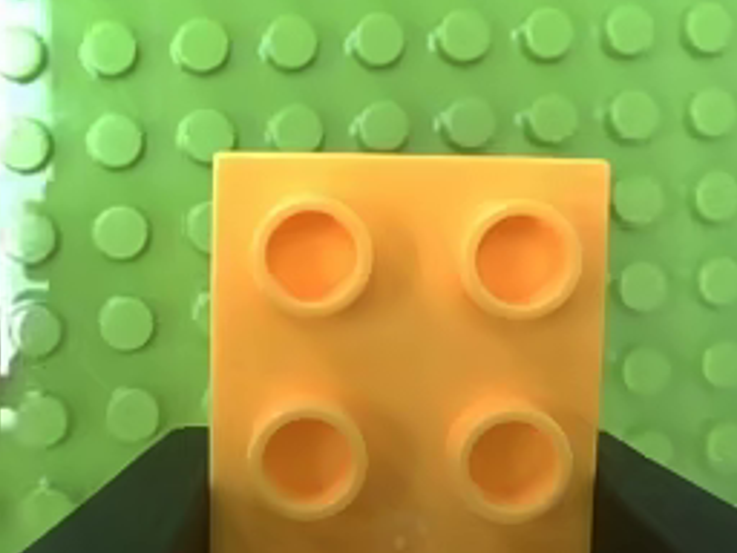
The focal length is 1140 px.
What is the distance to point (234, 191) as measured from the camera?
0.305 feet

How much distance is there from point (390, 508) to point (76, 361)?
11.8 cm

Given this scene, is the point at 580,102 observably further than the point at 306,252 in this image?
Yes

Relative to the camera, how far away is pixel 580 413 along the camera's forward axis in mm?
96

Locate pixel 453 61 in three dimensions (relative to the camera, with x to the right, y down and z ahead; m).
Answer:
(0.015, -0.040, 0.211)

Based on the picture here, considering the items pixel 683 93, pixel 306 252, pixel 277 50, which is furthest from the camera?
pixel 683 93

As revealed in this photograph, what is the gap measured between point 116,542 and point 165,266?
12.8 centimetres

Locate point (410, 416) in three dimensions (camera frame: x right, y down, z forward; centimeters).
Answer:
(0.3, 1.1, 9.4)

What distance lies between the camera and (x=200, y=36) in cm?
20.1

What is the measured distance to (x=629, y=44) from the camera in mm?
217

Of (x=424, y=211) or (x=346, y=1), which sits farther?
(x=346, y=1)

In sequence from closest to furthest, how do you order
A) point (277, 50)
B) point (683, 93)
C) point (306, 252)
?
point (306, 252) < point (277, 50) < point (683, 93)

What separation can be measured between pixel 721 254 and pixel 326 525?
5.99 inches

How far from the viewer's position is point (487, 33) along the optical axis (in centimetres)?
21.1

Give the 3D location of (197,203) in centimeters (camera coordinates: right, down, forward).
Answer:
(-3.1, -1.3, 20.3)

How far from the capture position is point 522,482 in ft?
0.315

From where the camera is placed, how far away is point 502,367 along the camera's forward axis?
9.4 centimetres

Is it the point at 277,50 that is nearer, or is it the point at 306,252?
the point at 306,252

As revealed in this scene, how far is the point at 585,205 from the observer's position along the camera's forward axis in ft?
0.311

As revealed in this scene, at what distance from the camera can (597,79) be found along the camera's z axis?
21.9cm

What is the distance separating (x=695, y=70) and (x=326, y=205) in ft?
0.504

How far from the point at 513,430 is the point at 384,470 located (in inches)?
0.44
